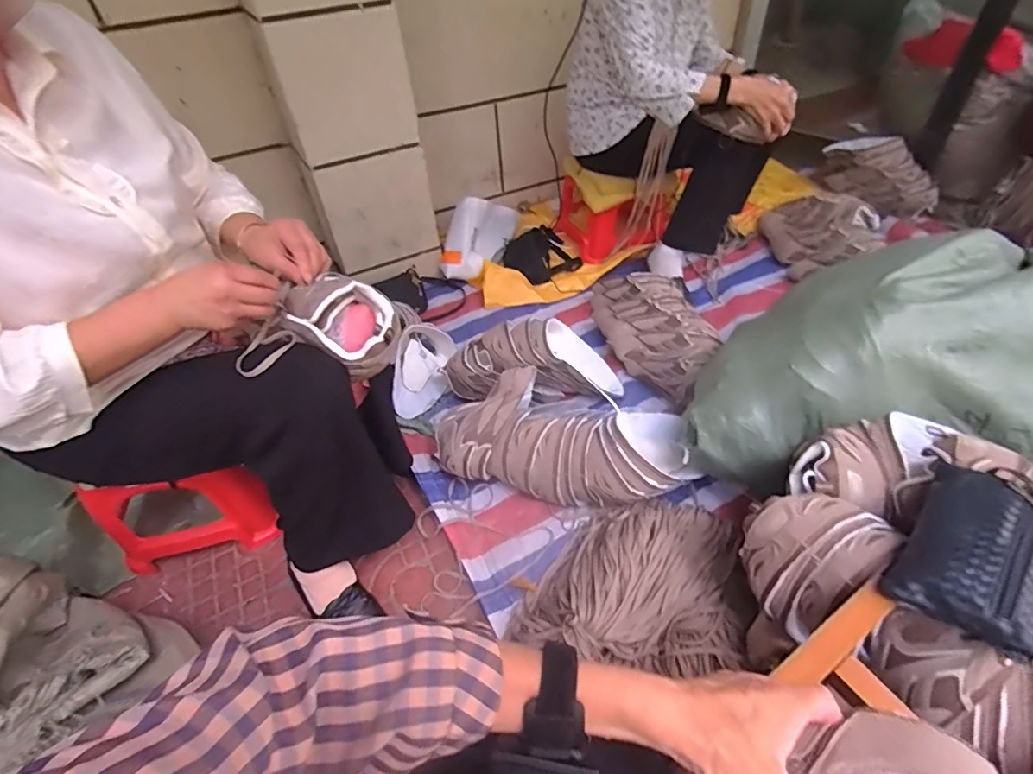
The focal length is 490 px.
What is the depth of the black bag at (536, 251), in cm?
158.0
